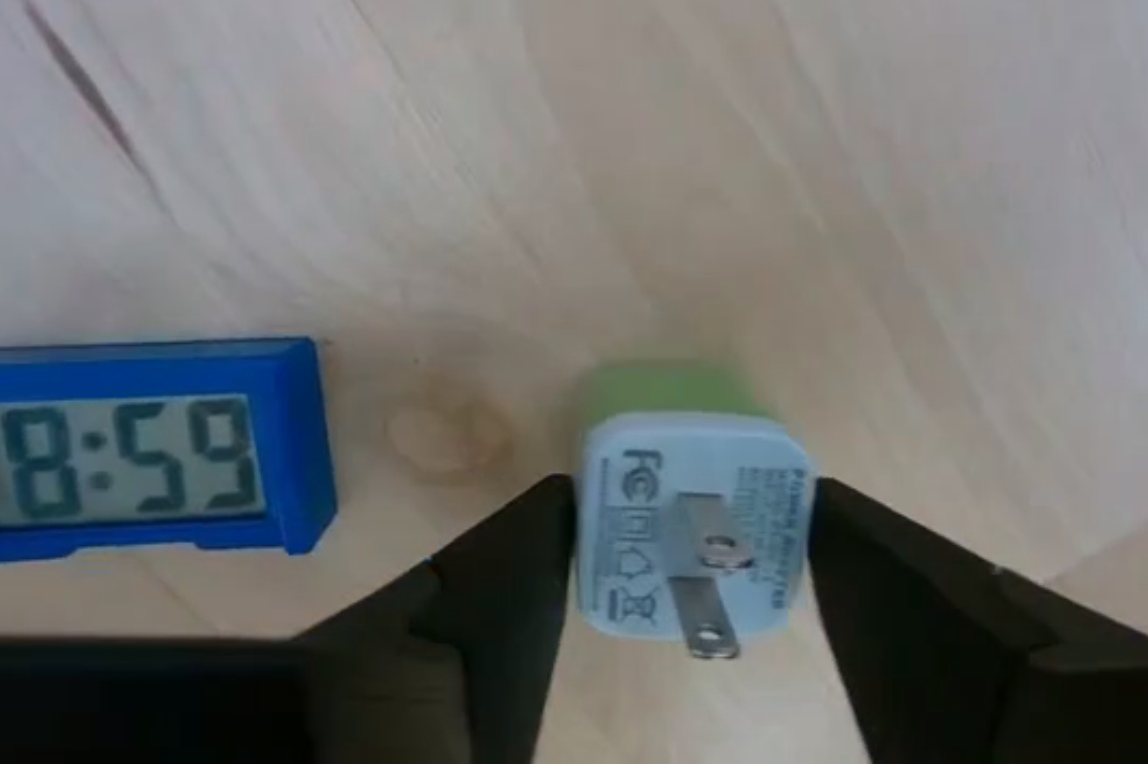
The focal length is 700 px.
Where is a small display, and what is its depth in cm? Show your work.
Position in the image: (134, 459)
Opposite edges: (103, 401), (109, 522)
Span in the image = sqrt((109 - 103)^2 + (522 - 401)^2) = 121 px
Physical span ≈ 2.0 cm
Depth = focal length * physical span / span in the image = 700 * 2.0 / 121 = 11.6 cm
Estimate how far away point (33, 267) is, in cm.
11.3
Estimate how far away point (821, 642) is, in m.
0.14
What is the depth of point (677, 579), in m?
0.10
